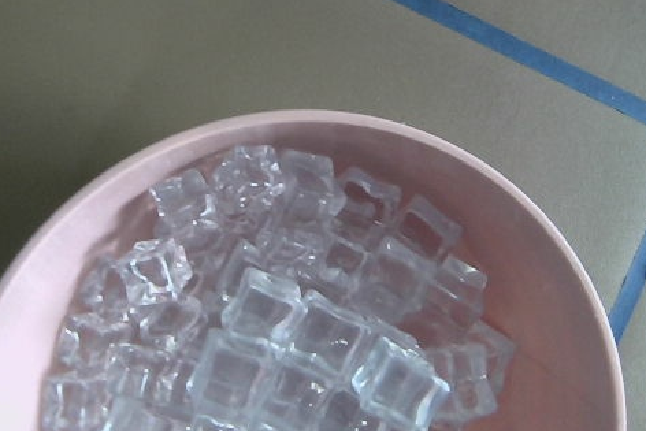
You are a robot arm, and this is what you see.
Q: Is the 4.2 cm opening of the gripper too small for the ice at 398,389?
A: No
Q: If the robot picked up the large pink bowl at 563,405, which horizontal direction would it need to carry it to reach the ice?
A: Left
